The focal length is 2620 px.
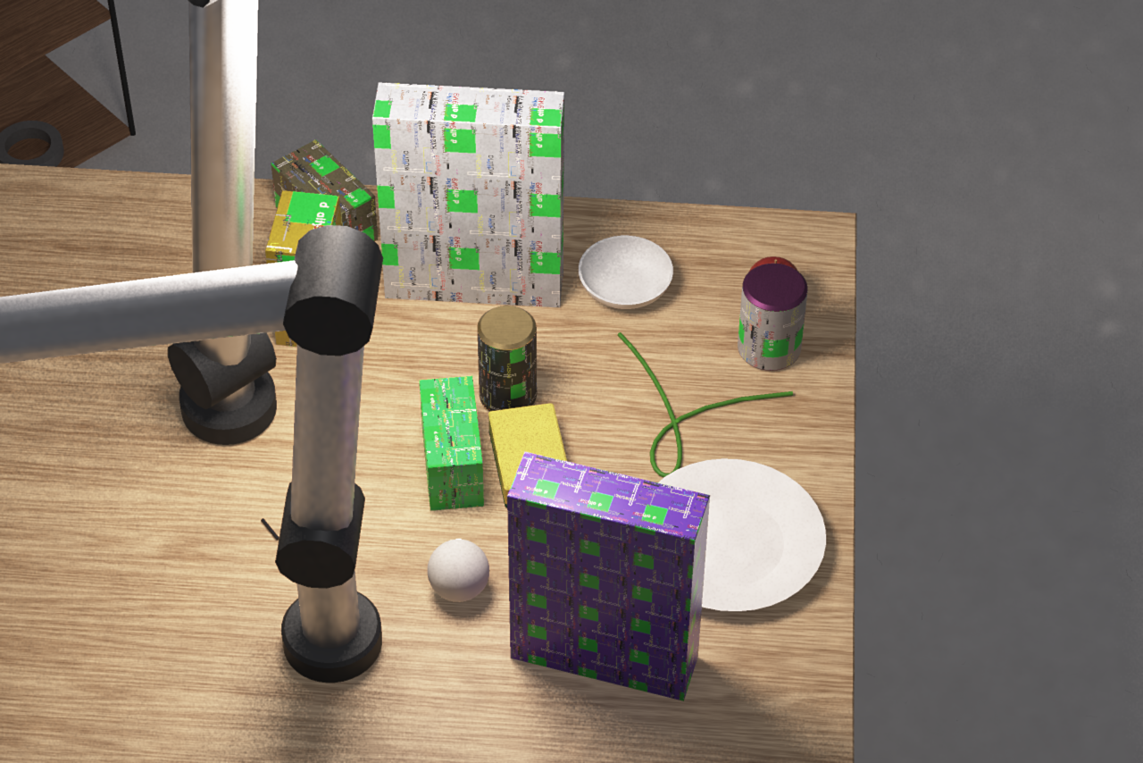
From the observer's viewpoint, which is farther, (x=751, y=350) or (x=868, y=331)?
(x=868, y=331)

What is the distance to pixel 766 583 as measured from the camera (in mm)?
2819

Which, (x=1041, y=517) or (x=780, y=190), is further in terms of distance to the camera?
(x=780, y=190)

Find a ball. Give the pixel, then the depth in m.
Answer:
(458, 570), 2.763 m

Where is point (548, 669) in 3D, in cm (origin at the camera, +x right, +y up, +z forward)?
(-2.4, -30.3, 275.4)

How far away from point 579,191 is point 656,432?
1.386m

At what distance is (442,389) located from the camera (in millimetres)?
2905

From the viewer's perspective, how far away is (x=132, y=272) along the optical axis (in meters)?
3.122

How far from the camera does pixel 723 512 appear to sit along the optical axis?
2.887 meters

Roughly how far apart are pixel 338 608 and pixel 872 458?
4.715 ft

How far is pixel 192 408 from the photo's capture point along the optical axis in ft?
9.642

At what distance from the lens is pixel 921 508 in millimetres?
3873

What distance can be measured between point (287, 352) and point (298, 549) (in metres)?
0.508

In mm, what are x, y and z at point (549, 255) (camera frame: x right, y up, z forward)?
(-25, 146, 3022)

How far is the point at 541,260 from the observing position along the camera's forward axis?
3029 mm

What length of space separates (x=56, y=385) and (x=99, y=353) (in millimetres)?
66

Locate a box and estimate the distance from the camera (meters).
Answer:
(605,574), 2.602 meters

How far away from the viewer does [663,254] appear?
310.8 cm

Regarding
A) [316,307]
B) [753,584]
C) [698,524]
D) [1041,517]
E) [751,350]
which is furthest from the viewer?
[1041,517]
